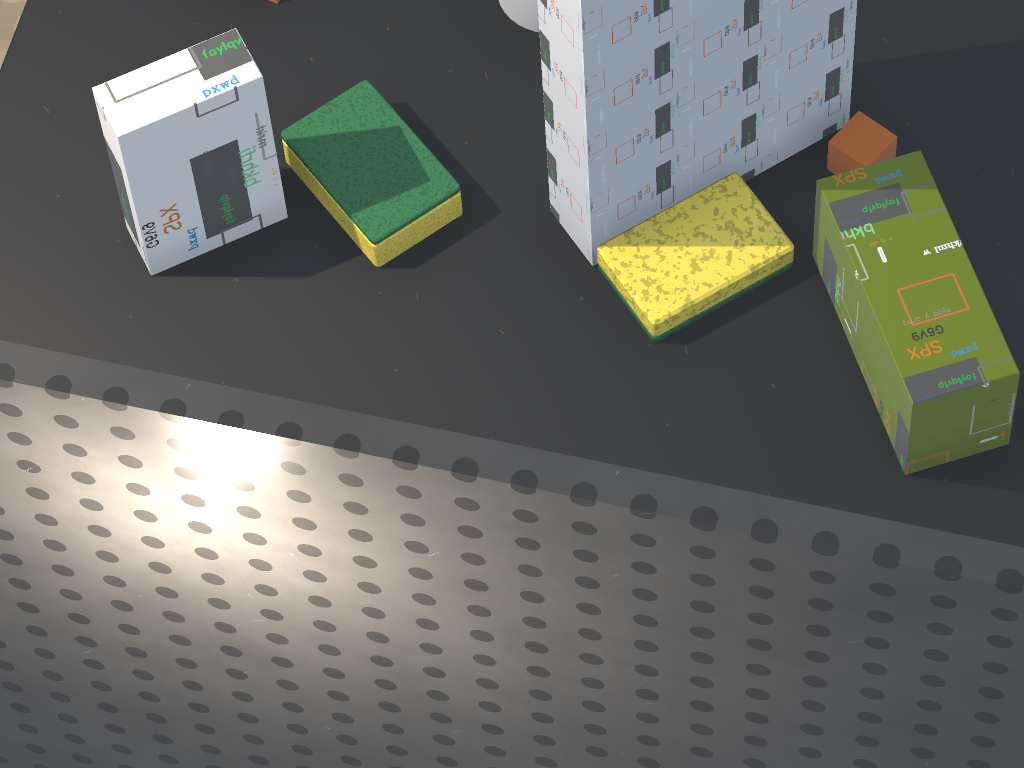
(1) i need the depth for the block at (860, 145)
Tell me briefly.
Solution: Approximately 2.35 meters.
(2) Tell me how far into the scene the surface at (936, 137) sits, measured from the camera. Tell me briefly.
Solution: The camera is 2.39 meters from the surface at (936, 137).
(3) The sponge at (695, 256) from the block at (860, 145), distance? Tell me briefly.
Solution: Close to 0.13 meters.
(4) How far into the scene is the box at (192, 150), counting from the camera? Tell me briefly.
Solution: Somewhere near 2.27 meters.
